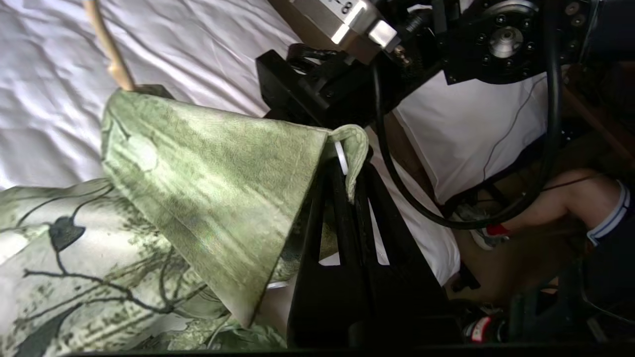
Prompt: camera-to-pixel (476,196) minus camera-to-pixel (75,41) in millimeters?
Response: ~1053 mm.

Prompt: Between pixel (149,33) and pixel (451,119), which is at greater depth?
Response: Pixel (451,119).

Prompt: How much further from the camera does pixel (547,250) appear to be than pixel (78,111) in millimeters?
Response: ~1171 mm.

